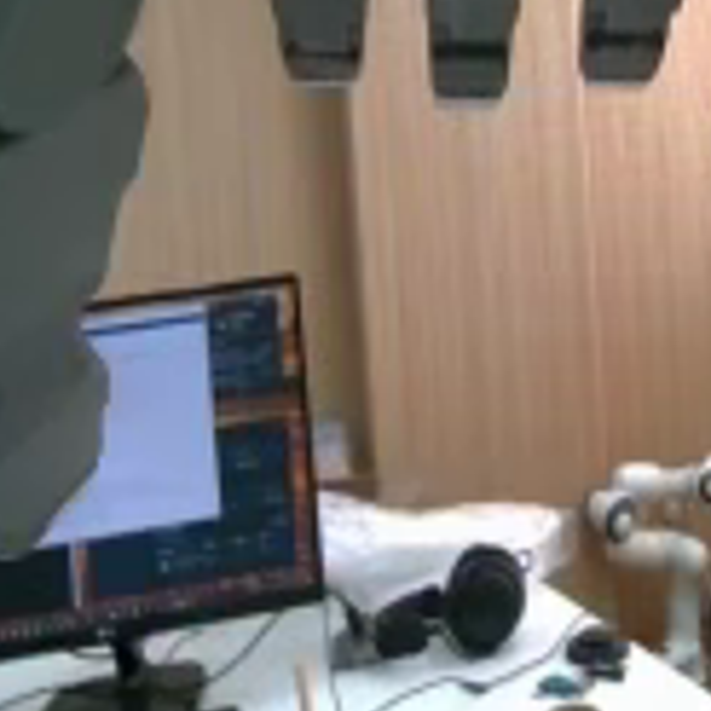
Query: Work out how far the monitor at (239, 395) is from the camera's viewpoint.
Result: About 1.03m.
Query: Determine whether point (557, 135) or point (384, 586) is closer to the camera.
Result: Point (384, 586).
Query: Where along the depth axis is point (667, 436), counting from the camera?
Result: About 2.78m.
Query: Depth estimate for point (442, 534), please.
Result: About 1.12m.
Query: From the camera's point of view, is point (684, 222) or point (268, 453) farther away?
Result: Point (684, 222).
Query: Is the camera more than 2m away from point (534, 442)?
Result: Yes.
